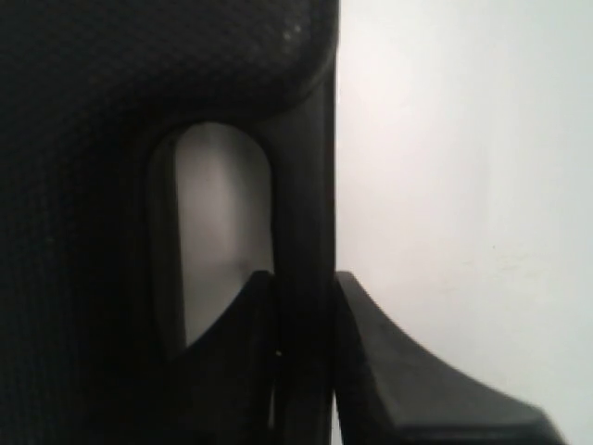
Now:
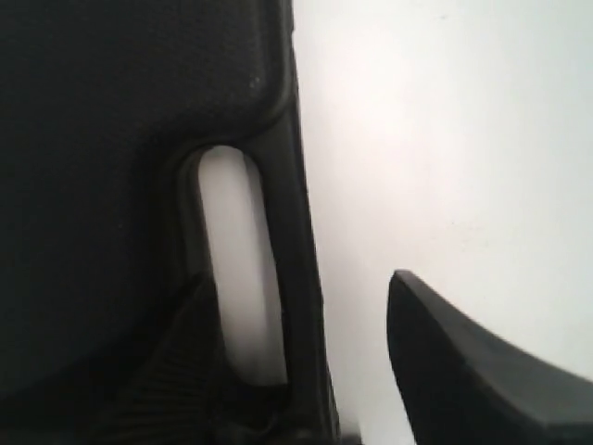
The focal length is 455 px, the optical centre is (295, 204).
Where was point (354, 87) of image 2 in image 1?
[393, 63]
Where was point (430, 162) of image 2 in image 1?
[475, 170]
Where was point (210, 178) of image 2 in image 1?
[191, 166]
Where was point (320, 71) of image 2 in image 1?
[351, 37]
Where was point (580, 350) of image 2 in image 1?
out of view
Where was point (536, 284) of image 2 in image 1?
[578, 325]
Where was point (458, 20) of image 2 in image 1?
out of view
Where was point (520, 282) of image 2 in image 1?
[560, 322]
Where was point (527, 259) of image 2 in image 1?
[572, 295]
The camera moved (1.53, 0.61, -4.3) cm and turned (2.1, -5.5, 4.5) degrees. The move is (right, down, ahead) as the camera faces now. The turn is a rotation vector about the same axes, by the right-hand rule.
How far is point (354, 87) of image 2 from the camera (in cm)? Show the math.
Same point in image 1: (393, 63)
Lens distortion: small
Without the rotation = (393, 63) rotated by (-2.1, 5.5, -4.5) degrees = (427, 69)
Parallax in x = 427 − 354 = 73 px
Pixels from centre = 427 − 295 = 132 px
Depth = (focal length × move right − pixels from centre × move ahead) / parallax = (455 × 1.53 − 132 × (-4.3)) / 73 = (696.15 − (-567.6)) / 73 = 1263.75 / 73 = 17.3 cm
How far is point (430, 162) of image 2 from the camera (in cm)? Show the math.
Same point in image 1: (475, 170)
Lens distortion: small
Without the rotation = (475, 170) rotated by (-2.1, 5.5, -4.5) degrees = (524, 169)
Parallax in x = 524 − 430 = 94 px
Pixels from centre = 524 − 295 = 229 px
Depth = (focal length × move right − pixels from centre × move ahead) / parallax = (455 × 1.53 − 229 × (-4.3)) / 94 = (696.15 − (-984.7)) / 94 = 1680.85 / 94 = 17.9 cm
